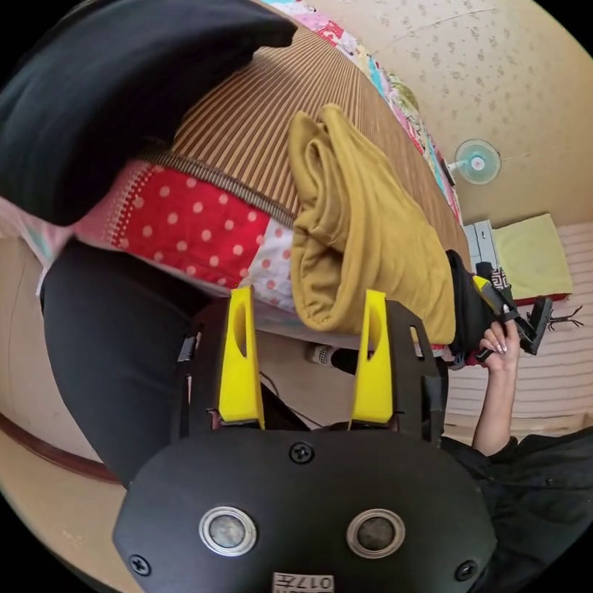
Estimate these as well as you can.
Depth reading at the surface at (458,172)? Use metres. Roughly is fine. -> 1.73
Depth reading at the surface at (152,273)? Use metres. Roughly is fine. -> 0.20
Depth reading at the surface at (301,291)? Use metres. Roughly is fine. -> 0.27
Depth reading at the surface at (304,117)? Use metres. Roughly is fine. -> 0.29
Depth reading at the surface at (234,127)? Use metres. Roughly is fine. -> 0.22
Depth reading at the surface at (304,111)? Use metres. Roughly is fine. -> 0.32
So how far away from us is the surface at (204,147) in this picture? Use metres. Roughly is fine. -> 0.20
In the actual world, the surface at (204,147) is how far from the surface at (301,291)? Use metres. Roughly is fine. -> 0.22
